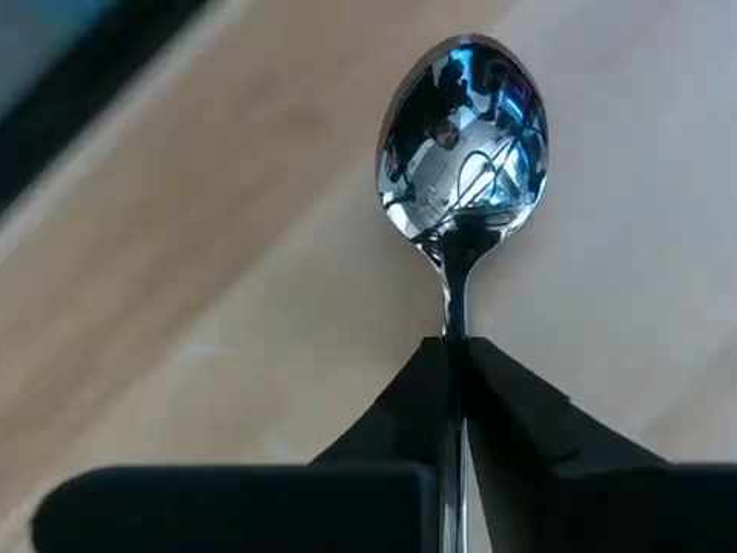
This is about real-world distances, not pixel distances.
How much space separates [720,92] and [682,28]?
0.054ft

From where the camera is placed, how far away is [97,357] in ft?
0.376

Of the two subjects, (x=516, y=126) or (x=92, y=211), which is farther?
(x=92, y=211)

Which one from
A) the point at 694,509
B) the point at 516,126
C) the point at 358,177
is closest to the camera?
the point at 694,509

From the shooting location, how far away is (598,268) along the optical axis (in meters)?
0.103

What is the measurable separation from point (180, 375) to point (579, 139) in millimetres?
101

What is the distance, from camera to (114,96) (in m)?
0.115

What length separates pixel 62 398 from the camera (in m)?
0.115

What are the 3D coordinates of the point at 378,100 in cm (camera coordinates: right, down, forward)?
(0.2, -3.8, 10.9)

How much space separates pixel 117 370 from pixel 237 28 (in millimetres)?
80

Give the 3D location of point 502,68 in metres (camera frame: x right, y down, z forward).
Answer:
(0.024, -0.038, 0.088)

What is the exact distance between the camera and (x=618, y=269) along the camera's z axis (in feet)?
0.336

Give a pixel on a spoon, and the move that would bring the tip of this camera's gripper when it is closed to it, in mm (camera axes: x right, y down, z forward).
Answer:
(461, 139), offset (-3, -43, -20)

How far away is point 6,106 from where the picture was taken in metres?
0.117

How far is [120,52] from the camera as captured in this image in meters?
0.115

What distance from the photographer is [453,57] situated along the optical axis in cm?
8.8

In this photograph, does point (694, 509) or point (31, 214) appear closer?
point (694, 509)

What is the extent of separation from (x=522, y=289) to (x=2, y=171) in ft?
0.385
